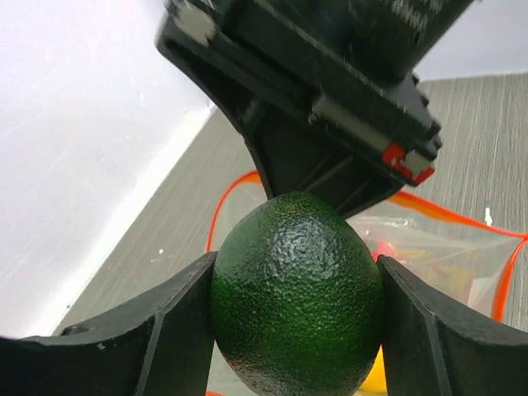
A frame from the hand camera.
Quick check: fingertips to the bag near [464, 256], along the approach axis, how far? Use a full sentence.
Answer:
Looking down the gripper's axis, the fingertips are behind the bag by 13.7 centimetres.
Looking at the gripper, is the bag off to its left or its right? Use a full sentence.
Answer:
In the photo, the bag is found to the right of the gripper.
